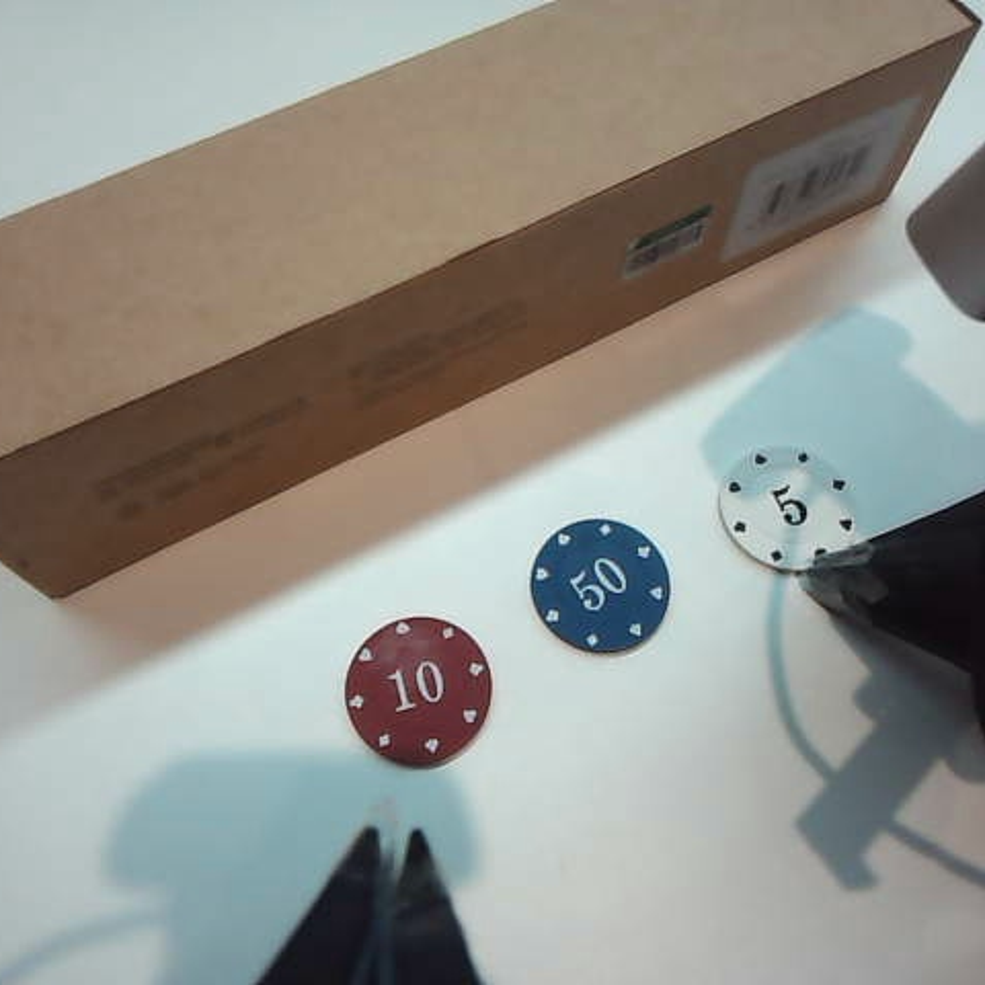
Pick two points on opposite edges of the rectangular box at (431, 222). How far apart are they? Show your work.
Physical size ≈ 9.1 cm
Endpoints: (372, 74), (497, 387)
Size in pixels = √((497 − 372)² + (387 − 74)²) = 337 px
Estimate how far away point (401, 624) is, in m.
0.253
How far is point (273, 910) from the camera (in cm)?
22.6
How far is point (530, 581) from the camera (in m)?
0.259
